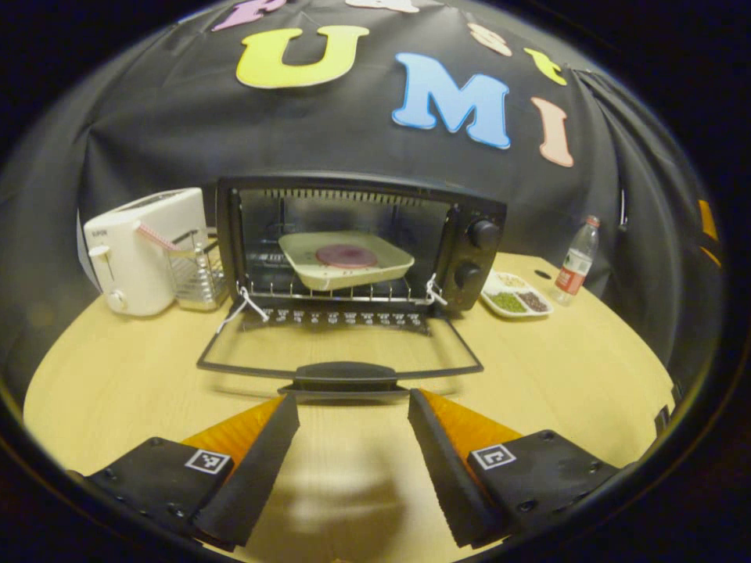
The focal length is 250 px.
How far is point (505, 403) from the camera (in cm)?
20.9
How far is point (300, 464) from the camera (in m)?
0.154
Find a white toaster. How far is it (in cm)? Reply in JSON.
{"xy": [138, 250], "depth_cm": 24.2}
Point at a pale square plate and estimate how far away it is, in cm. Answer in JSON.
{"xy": [323, 280], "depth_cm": 27.0}
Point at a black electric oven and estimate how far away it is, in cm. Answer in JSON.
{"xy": [471, 234], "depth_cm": 27.5}
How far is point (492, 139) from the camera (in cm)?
48.8
